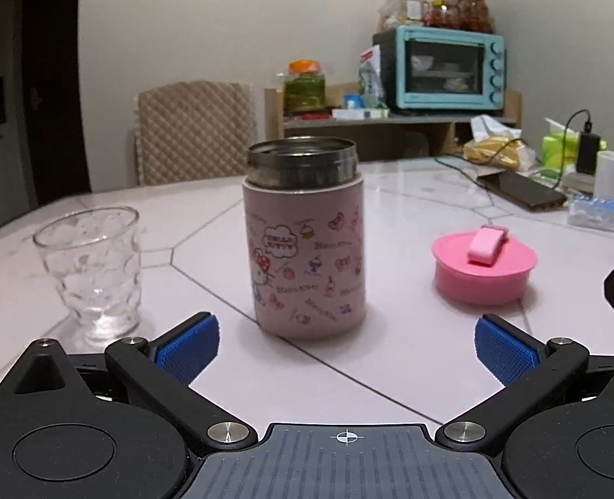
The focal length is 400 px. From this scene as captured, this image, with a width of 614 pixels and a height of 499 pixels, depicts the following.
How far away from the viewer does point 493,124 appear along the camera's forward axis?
0.776 m

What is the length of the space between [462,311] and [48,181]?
327.2 cm

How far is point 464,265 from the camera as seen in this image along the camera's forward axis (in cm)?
29.8

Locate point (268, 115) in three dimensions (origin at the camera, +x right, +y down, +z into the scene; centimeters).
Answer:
(-14.2, -47.4, 138.5)

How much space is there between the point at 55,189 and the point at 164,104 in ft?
6.911

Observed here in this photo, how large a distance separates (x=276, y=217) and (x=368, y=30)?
142.4cm

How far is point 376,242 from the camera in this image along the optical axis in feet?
1.434

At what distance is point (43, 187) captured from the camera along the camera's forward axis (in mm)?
2688

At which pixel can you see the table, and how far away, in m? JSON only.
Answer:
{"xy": [399, 208], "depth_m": 0.534}

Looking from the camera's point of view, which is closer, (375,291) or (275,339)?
(275,339)

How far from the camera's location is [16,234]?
506mm

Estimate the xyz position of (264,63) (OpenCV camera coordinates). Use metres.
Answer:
(-0.170, -0.681, 1.371)

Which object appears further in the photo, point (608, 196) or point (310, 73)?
point (310, 73)

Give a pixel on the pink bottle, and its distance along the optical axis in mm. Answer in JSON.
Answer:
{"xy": [308, 251], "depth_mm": 252}

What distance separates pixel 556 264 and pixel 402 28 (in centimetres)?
108.5

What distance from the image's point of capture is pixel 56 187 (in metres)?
2.705

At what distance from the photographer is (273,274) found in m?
0.265

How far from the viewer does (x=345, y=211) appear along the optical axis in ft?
0.821

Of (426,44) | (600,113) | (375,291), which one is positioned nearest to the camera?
(375,291)

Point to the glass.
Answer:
(90, 273)
